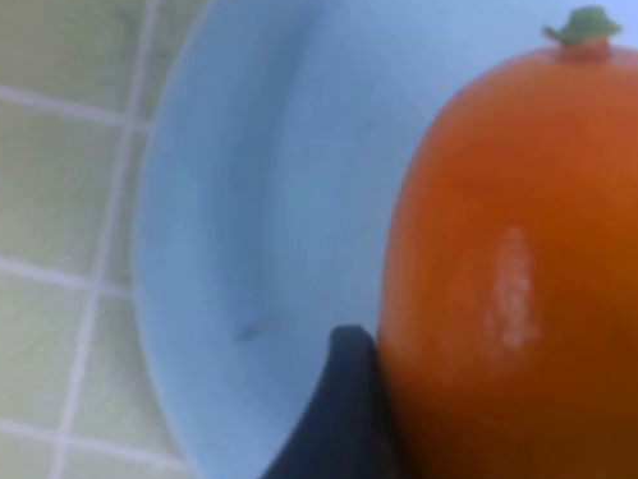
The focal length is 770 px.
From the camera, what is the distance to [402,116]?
6.79 inches

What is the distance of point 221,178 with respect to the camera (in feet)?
0.56

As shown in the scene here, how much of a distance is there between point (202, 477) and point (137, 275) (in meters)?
0.05

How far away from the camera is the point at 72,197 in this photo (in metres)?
0.18

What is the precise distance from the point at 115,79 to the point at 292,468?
126 mm

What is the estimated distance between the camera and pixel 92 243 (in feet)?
0.61

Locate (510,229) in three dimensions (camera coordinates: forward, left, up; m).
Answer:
(0.090, -0.022, 0.001)

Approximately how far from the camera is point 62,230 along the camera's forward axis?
18.6cm

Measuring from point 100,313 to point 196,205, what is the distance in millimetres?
40

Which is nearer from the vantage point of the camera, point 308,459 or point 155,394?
point 308,459

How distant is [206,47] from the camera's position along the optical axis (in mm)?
167

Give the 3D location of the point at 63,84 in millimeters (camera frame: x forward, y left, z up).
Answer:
(179, 59, 36)

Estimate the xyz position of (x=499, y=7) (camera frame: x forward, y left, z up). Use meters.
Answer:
(0.170, -0.039, 0.050)

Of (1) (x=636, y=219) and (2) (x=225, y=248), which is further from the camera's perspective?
(2) (x=225, y=248)

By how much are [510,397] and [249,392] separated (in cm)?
10.5

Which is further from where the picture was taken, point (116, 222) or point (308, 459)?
point (116, 222)

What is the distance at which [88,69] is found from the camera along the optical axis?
179 mm

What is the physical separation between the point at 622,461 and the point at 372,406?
2.7 cm

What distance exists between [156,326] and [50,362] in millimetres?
34

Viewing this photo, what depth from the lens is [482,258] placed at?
0.301ft

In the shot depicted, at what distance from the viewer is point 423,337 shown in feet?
0.32
